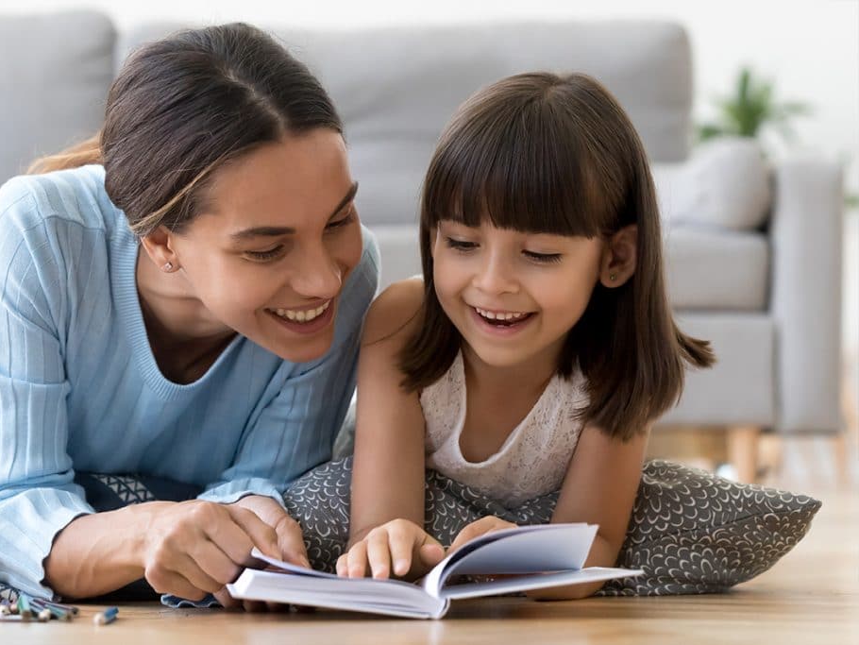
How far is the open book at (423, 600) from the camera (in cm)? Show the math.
Opposite edges: (247, 600), (622, 569)
Real span ~ 24.3 cm
Span in the image = sqrt((622 - 247)**2 + (600 - 569)**2) = 376 px
Focal length ~ 2330 px
Distance = focal length * real span / span in the image = 2330 * 24.3 / 376 = 150.6 cm
